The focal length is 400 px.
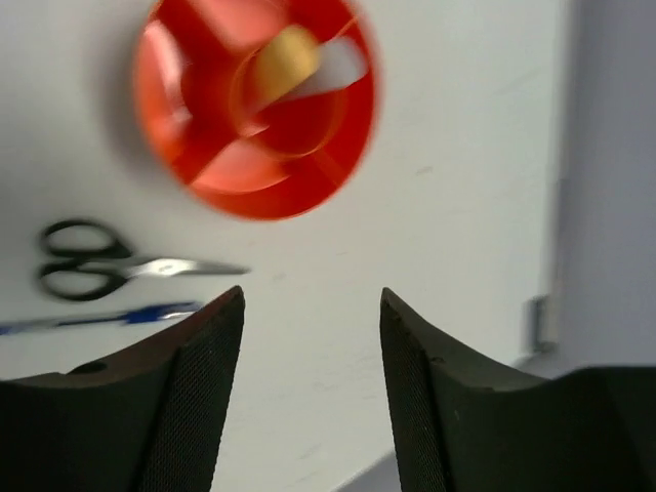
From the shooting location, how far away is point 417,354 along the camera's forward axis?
0.09m

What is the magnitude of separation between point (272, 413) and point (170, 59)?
0.36 meters

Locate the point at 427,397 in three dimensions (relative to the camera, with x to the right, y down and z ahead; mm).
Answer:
(20, 29, 79)

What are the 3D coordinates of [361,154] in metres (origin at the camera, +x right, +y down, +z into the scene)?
(0.023, -0.068, 0.277)

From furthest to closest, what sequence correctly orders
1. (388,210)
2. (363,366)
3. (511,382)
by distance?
(363,366), (388,210), (511,382)

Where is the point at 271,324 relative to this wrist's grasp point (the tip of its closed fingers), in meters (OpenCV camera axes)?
(-0.051, 0.056, 0.255)

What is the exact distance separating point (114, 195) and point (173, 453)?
0.859 feet

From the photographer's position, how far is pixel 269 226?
14.41 inches

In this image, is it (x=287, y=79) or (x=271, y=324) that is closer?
(x=287, y=79)

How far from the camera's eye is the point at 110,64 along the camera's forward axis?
267mm

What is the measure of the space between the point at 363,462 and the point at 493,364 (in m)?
0.56

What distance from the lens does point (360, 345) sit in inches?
18.80

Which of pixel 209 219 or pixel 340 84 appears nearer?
pixel 340 84

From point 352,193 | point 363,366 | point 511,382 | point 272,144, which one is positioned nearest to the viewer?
point 511,382

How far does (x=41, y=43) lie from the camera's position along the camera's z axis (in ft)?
0.81

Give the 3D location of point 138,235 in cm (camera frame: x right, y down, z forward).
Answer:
(-14.9, -1.3, 31.4)

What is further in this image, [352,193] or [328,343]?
[328,343]

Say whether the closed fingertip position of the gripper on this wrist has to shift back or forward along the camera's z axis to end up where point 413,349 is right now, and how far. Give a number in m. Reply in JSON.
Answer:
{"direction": "back", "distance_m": 0.057}

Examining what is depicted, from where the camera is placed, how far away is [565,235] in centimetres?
59.0

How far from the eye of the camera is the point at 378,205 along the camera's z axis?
41.9 cm

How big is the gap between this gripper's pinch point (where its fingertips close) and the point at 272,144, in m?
0.12

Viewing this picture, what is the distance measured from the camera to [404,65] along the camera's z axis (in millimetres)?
377

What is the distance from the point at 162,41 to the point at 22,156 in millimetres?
119

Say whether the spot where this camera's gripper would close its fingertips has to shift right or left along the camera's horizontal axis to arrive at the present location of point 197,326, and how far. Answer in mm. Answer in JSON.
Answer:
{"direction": "left", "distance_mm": 28}

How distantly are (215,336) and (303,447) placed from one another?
0.44 metres

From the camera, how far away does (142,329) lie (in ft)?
1.12

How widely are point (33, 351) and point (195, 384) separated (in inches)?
11.40
